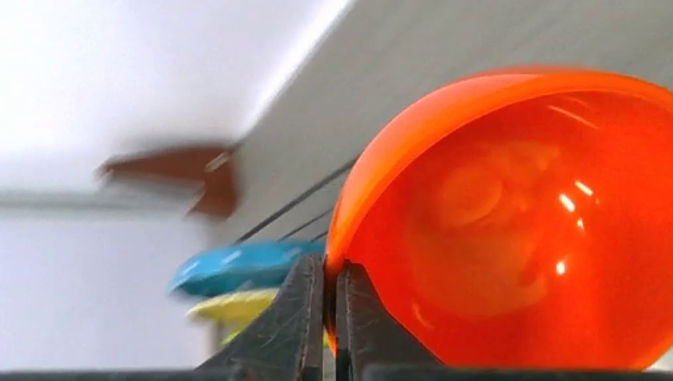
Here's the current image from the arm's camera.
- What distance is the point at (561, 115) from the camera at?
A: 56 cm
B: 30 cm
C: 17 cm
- C
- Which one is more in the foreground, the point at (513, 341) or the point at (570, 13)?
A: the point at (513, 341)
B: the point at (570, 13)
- A
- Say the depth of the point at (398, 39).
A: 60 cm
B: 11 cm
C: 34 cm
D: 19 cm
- A
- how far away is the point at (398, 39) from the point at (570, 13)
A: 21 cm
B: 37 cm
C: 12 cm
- A
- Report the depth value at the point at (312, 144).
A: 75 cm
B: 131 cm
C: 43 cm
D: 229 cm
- A
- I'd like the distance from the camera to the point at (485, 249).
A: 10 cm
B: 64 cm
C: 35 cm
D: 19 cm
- D
